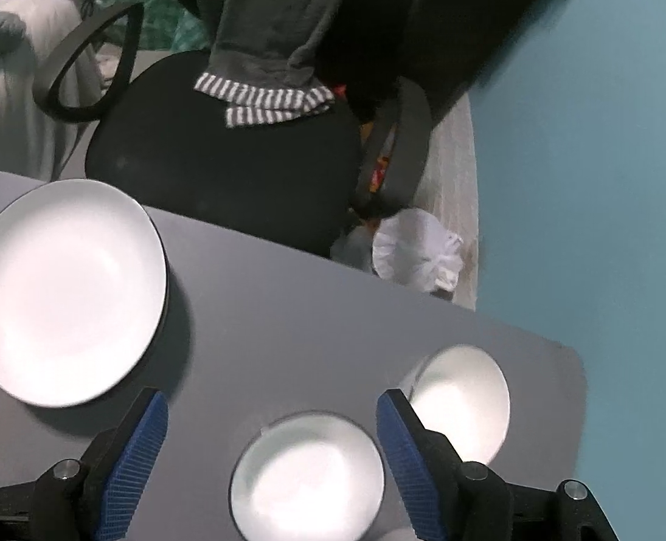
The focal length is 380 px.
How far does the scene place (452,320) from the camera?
357mm

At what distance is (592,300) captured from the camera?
1.457ft

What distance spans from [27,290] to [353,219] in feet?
2.287

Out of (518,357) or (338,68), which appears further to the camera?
(338,68)

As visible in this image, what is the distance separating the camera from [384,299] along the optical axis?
1.111 feet

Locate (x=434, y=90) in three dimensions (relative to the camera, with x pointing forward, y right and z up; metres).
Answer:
(0.958, 0.301, 0.507)

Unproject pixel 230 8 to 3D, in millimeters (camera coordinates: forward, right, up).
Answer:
(548, -163, 484)

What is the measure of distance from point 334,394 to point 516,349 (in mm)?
217

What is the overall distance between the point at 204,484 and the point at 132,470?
21.1 centimetres

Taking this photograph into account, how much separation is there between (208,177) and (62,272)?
34.9cm

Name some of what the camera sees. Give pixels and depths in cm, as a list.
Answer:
- white crumpled bag (416, 251): 77.4 cm

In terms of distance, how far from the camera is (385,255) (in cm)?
79.2

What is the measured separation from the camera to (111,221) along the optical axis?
0.258m

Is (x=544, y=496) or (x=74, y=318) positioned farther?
(x=74, y=318)

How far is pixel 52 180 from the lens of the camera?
88.2cm

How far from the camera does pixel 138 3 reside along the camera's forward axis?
481 mm

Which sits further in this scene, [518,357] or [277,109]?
[277,109]

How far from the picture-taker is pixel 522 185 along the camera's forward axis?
0.659m
